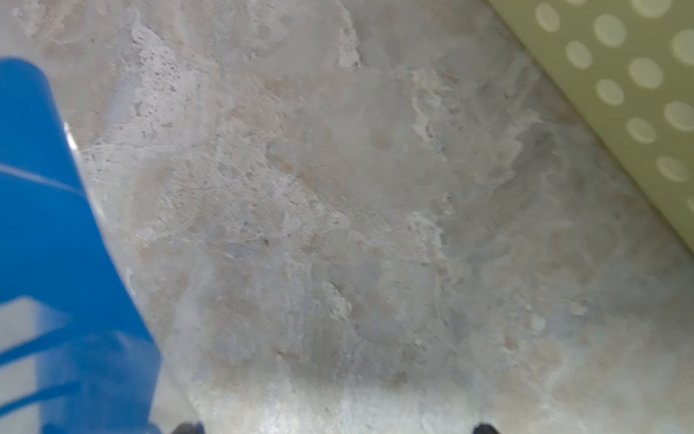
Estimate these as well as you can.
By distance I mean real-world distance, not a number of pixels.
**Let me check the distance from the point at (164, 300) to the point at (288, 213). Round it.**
About 6 cm

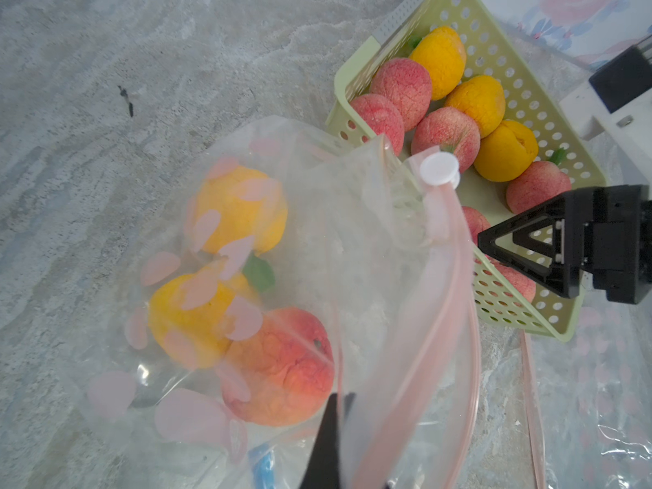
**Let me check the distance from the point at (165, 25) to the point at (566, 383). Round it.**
About 58 cm

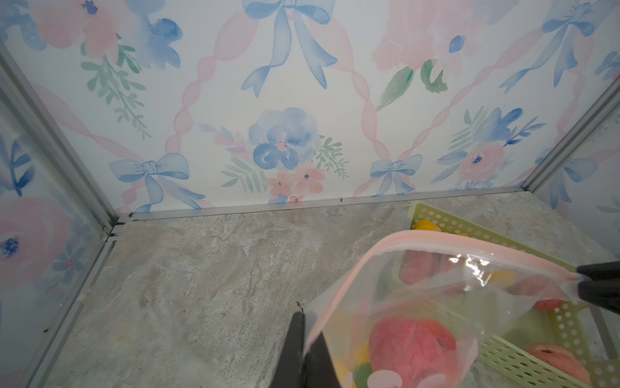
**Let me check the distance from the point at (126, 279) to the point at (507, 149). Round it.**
About 94 cm

